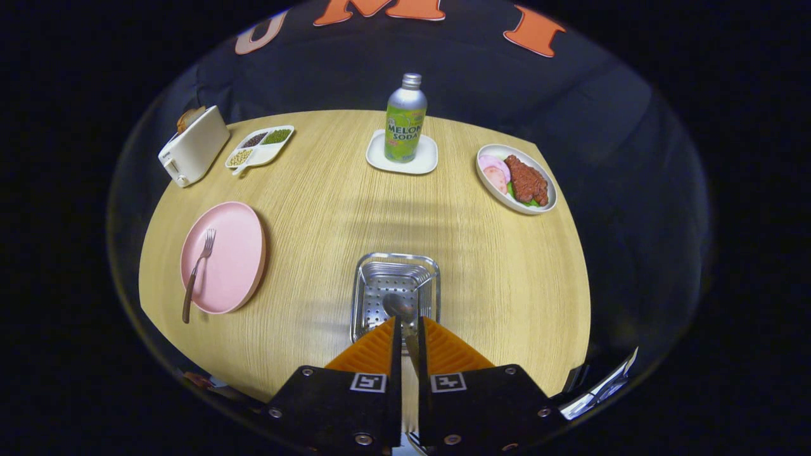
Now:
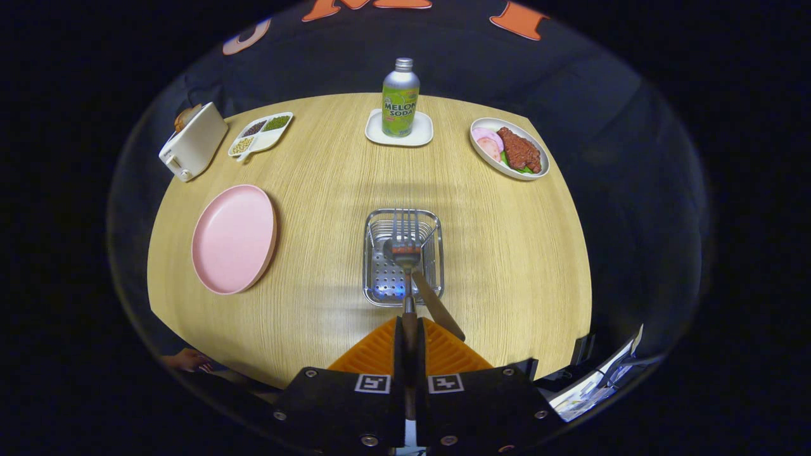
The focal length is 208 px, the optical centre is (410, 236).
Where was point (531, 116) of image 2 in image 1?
[539, 141]
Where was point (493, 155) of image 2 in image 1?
[500, 186]
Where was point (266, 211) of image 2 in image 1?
[255, 232]
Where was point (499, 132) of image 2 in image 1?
[506, 160]
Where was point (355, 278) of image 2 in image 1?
[345, 313]
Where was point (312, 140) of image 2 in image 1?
[311, 159]
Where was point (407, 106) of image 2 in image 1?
[412, 129]
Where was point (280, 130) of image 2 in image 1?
[279, 145]
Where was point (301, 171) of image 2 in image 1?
[296, 192]
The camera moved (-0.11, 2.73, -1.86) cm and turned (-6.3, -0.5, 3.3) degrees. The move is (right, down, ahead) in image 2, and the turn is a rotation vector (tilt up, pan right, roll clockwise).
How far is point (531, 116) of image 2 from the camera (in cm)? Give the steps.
Match in image 1: (539, 141)
Lens distortion: too large to triangulate
Depth by eye ≈ 52.5 cm
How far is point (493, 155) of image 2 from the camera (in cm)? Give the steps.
Match in image 1: (500, 186)
Lens distortion: too large to triangulate
Depth by eye ≈ 35.9 cm
